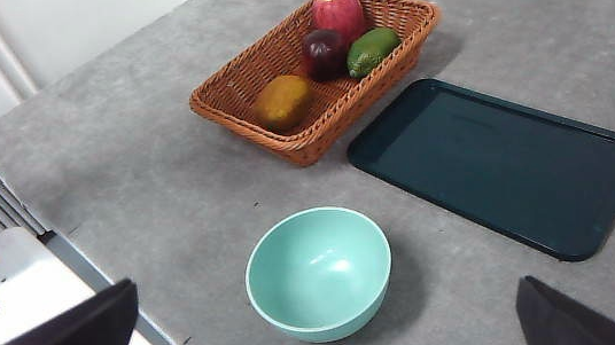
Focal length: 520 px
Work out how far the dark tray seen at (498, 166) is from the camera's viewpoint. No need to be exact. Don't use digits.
five hundred twenty millimetres
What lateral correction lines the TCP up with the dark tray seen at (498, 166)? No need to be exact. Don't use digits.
one hundred seventy-two millimetres to the right
